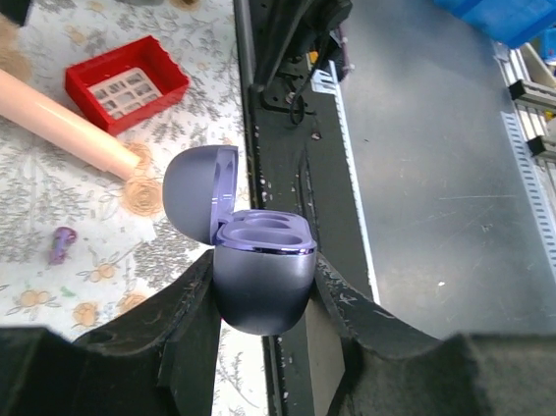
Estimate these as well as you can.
How far from the camera would you say the charging case at pixel column 262, row 241 is? Answer: 4.4 inches.
What width must the gripper clear to close on the red box at pixel column 118, row 102? Answer: 2.9 inches.
Give me the longest visible dimension of the red box at pixel column 118, row 102. Answer: 4.1 inches.
Along the viewing direction, how far away is the red box at pixel column 118, row 102? Answer: 16.4 inches.
